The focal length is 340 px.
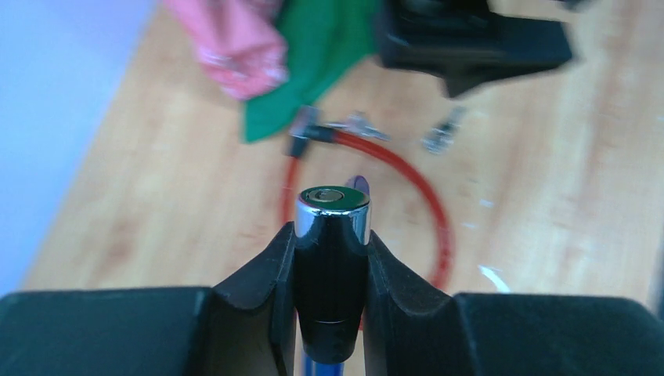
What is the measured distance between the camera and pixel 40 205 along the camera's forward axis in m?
0.488

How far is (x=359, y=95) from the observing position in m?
0.390

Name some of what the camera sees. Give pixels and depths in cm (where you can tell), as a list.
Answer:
- key [442, 135]: 34.7 cm
- blue cable [313, 366]

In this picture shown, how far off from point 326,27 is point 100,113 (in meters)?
0.384

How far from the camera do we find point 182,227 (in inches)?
16.62

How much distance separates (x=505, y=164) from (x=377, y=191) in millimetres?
127

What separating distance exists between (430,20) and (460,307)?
11.2 centimetres

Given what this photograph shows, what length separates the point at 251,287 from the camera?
8.1 cm

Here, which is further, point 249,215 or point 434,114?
point 249,215

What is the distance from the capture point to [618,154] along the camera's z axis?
295 millimetres

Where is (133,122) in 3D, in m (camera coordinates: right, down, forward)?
(-0.302, -0.102, 0.496)

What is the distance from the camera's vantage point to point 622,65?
311 millimetres

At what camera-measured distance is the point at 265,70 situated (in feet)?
1.315

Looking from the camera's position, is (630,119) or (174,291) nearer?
(174,291)

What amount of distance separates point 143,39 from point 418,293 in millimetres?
624

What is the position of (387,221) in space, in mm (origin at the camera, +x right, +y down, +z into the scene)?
(50, 30, 345)

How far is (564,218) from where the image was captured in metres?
0.296

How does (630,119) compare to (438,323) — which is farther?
(630,119)
